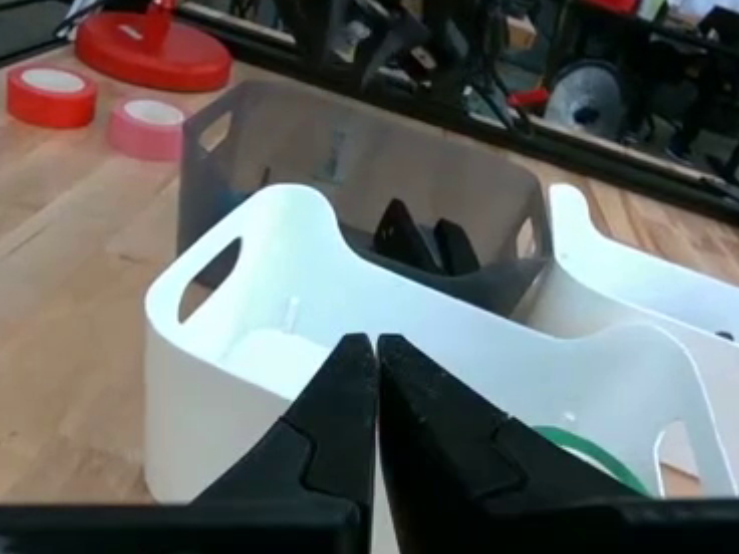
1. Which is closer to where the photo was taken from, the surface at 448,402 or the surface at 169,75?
the surface at 448,402
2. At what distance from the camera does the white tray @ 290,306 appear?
33.0 cm
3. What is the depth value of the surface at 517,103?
75.1 cm
